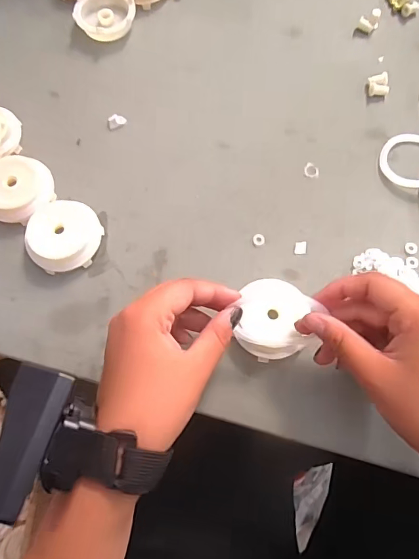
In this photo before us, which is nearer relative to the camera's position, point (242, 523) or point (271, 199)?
point (271, 199)

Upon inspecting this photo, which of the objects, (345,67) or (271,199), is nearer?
(271,199)

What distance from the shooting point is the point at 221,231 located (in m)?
0.342

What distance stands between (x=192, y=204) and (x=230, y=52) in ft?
0.547

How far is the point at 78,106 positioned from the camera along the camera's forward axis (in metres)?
0.380

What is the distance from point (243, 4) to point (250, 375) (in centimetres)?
36.5

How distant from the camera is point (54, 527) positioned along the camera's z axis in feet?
0.725

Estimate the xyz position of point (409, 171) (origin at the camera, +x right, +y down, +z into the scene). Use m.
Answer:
(0.171, -0.092, 0.358)

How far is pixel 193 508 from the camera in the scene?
16.61 inches

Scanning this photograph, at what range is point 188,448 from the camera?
1.450 ft

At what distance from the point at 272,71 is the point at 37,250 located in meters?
0.267

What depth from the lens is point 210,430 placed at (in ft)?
1.492

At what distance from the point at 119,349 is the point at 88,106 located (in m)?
0.253

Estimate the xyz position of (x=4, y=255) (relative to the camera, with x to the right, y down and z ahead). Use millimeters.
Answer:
(-166, -20, 337)

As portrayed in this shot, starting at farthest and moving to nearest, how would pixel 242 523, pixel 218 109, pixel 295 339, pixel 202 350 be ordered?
pixel 242 523 > pixel 218 109 > pixel 295 339 > pixel 202 350

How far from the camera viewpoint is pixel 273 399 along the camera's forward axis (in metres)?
0.302

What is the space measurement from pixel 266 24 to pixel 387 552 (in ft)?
1.624

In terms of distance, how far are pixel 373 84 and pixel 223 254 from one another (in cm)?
21.2

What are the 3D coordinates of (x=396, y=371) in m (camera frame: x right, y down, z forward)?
(0.103, 0.051, 0.233)

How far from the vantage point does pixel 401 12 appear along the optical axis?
40.7 cm

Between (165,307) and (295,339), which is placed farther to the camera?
(295,339)

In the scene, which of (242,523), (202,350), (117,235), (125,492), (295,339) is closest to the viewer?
(125,492)

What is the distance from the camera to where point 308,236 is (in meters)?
0.338
